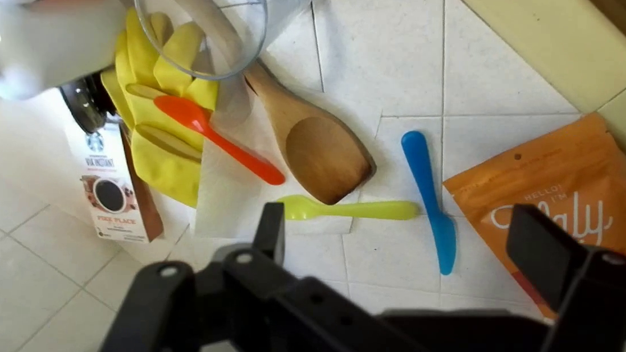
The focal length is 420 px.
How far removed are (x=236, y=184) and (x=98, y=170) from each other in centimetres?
19.2

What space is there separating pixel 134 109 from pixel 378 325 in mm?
393

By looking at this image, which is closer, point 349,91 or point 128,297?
point 128,297

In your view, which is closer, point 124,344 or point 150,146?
point 124,344

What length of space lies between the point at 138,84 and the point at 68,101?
0.090 meters

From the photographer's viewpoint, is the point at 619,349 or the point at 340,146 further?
the point at 340,146

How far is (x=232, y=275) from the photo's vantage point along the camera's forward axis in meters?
0.109

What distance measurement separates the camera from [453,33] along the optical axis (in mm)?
333

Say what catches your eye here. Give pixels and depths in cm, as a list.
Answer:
- orange bag (564,197): 36.2 cm
- green spoon (358,209): 44.3 cm
- blue knife (433,209): 41.6 cm

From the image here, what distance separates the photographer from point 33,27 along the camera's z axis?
322 mm

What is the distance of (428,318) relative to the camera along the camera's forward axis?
95 mm

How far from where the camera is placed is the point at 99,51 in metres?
0.376

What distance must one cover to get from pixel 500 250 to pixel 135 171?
15.52 inches

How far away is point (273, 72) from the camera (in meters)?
0.400

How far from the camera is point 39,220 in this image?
0.554m

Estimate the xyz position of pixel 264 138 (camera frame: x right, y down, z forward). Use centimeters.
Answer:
(-5.0, -3.9, 43.6)

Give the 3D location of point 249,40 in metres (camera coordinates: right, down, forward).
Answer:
(-0.059, -0.126, 0.388)

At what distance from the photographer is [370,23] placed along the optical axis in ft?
1.146
